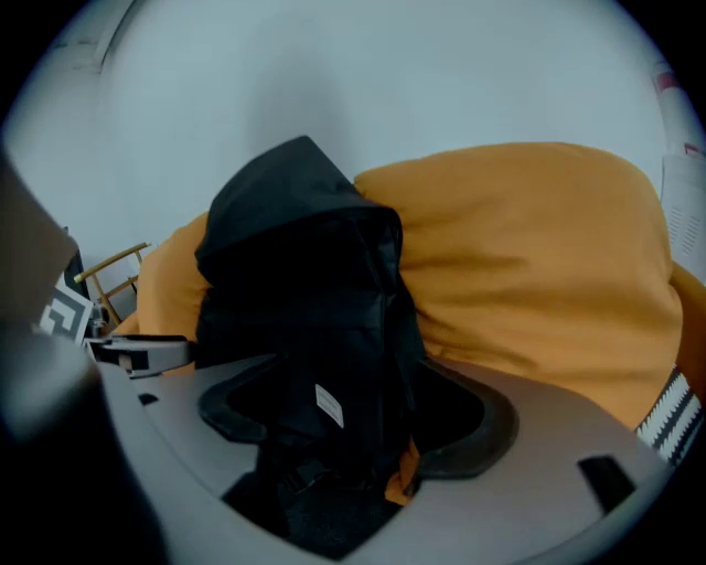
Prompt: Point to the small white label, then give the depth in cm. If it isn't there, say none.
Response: column 327, row 406, 11.7 centimeters

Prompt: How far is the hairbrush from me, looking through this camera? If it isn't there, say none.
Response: none

